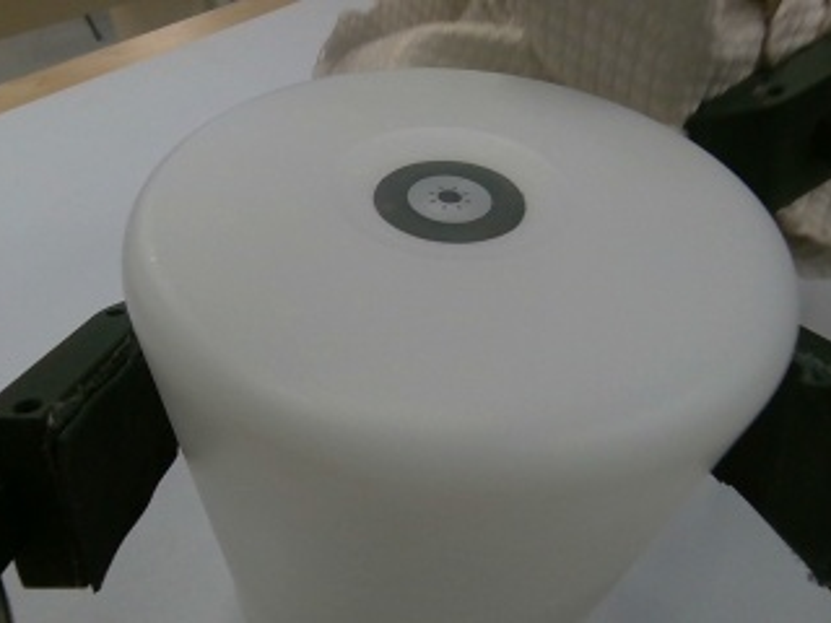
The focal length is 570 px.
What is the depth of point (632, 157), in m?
0.074
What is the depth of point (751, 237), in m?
0.064
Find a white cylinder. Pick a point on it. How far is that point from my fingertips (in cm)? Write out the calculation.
Where the fingertips would meet: pixel (419, 322), depth ≈ 11.2 cm
White cylinder: pixel (466, 377), depth ≈ 5.0 cm
Forward = object depth − fingertip depth = 5.0 − 11.2 = -6.2 cm
Right of the fingertips ≈ -0.1 cm
Down from the fingertips ≈ 0.4 cm
Total distance = √(forward² + right² + down²) = √((-6.2)² + (-0.1)² + 0.4²) = 6.2 cm
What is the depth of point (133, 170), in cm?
30.4
